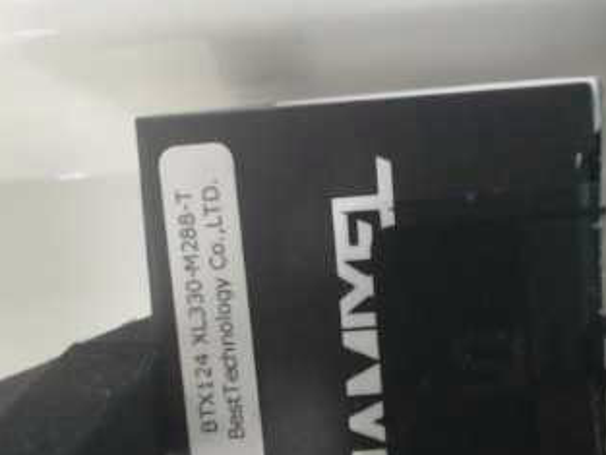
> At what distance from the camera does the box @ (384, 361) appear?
0.130m.
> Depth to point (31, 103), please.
0.183m.
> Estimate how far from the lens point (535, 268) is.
0.127m.
